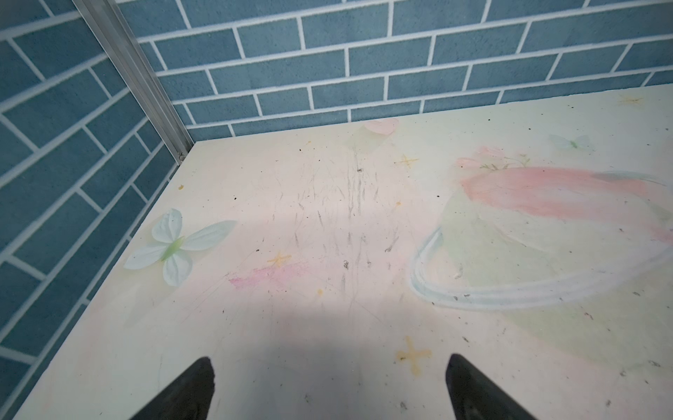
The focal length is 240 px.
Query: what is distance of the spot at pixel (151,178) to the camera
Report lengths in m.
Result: Roughly 0.395 m from the viewpoint.
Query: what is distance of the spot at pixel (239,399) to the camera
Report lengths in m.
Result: Roughly 0.161 m from the viewpoint.
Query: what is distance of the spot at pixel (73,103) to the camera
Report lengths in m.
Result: Roughly 0.298 m from the viewpoint.
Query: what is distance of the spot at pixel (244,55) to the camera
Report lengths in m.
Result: Roughly 0.355 m from the viewpoint.
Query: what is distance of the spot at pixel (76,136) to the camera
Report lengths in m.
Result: Roughly 0.298 m from the viewpoint.
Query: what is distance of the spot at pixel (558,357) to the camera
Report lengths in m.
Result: Roughly 0.154 m from the viewpoint.
